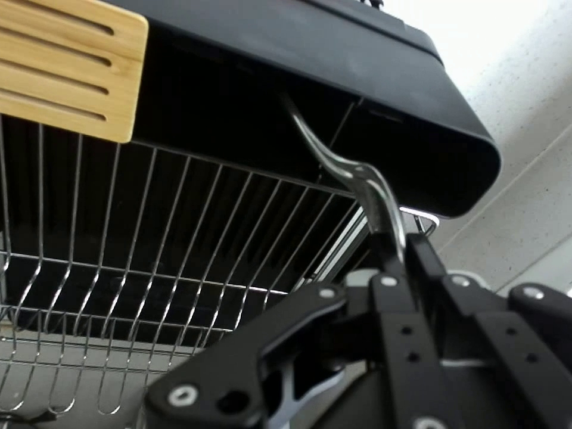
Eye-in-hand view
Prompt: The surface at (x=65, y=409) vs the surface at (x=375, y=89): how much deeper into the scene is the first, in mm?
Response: 628 mm

